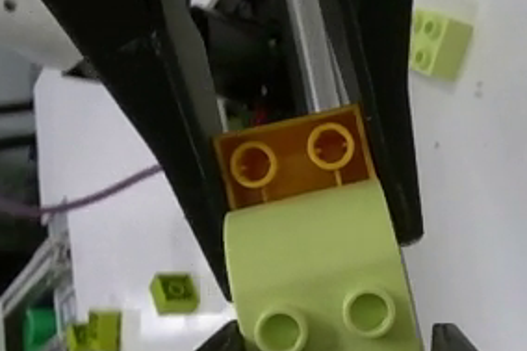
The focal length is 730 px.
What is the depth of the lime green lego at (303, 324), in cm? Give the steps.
True size ≈ 3.0 cm
Edges: (246, 338), (410, 299)
Apparent size = √((410 − 246)² + (338 − 299)²) = 169 px
Depth = focal length × true size / apparent size = 730 × 3.0 / 169 = 13.0 cm
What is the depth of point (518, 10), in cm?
37.1
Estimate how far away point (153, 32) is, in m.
0.125
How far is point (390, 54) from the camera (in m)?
0.138
